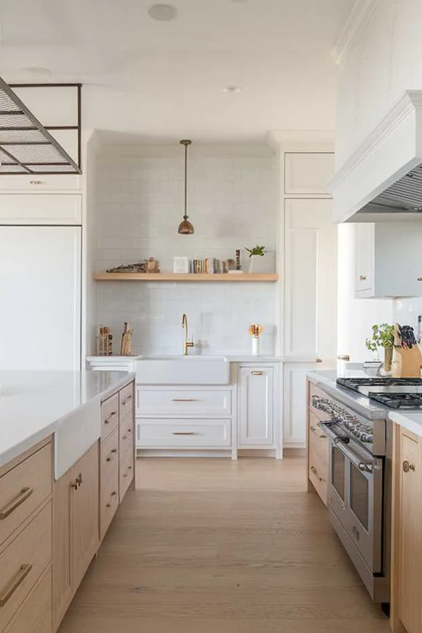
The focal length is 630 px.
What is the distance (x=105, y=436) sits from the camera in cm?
298

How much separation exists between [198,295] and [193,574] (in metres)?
3.49

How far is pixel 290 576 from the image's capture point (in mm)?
2758

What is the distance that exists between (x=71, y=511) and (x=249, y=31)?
2.79m

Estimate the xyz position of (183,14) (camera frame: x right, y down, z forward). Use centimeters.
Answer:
(-14, -160, 347)

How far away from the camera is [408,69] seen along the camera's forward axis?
8.40 ft

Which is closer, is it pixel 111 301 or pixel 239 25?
pixel 239 25

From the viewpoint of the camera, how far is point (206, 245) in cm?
602

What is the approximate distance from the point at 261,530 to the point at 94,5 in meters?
2.91

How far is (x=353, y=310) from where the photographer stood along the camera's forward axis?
17.1ft

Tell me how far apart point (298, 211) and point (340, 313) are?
96cm

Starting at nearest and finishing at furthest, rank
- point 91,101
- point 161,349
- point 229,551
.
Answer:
1. point 229,551
2. point 91,101
3. point 161,349

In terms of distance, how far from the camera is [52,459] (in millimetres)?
1980

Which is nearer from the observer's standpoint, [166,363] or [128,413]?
[128,413]

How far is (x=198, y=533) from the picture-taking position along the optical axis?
132 inches

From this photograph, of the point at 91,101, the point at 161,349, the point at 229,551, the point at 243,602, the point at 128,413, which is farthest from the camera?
the point at 161,349

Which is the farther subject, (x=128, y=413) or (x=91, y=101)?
(x=91, y=101)

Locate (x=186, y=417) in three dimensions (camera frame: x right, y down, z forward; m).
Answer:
(-0.21, 0.87, 5.33)

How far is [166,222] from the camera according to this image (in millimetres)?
6034

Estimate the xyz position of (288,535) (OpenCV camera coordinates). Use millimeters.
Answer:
(418, 1180, 3323)

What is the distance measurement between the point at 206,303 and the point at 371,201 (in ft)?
9.98

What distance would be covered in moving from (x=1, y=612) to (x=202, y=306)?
4.60 meters

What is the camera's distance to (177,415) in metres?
5.33
